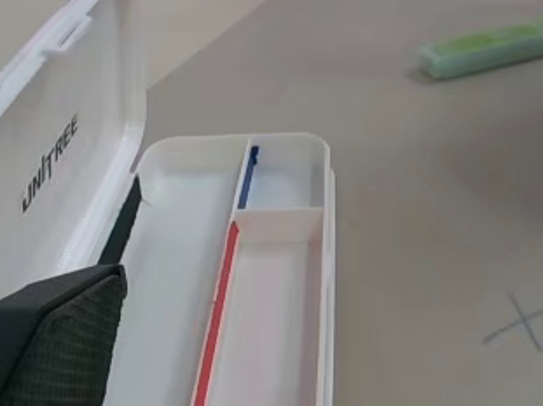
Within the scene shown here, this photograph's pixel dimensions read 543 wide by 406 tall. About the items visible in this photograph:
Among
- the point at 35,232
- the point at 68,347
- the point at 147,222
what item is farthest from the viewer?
the point at 147,222

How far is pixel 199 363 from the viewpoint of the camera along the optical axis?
0.20 meters

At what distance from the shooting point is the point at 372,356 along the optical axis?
0.20 metres

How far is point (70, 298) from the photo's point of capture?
8.2 centimetres

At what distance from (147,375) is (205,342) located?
2.0cm

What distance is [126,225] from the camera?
0.26m

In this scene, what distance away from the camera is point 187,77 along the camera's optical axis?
38.1 cm

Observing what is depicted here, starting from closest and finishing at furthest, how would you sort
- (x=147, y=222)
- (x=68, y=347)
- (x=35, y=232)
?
(x=68, y=347) → (x=35, y=232) → (x=147, y=222)

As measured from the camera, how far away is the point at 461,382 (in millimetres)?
194

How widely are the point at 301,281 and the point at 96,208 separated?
7.6cm

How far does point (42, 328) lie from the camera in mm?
73

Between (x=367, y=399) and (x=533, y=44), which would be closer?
(x=367, y=399)

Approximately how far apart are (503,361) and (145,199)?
0.494 ft

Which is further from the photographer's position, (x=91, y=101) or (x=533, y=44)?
(x=533, y=44)

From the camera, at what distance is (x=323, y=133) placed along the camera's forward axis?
1.035 ft

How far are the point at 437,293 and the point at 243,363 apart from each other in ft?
0.22

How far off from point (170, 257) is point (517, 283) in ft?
0.40

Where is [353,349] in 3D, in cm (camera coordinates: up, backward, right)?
(-4.5, -20.8, 2.5)

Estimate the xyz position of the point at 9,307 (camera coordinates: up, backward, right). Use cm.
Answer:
(-1.2, -7.7, -2.9)

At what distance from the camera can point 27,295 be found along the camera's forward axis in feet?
0.27

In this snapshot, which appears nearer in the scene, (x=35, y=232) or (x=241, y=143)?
(x=35, y=232)

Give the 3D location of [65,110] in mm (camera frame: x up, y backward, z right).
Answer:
(27, -206, -60)

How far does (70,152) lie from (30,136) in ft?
0.12
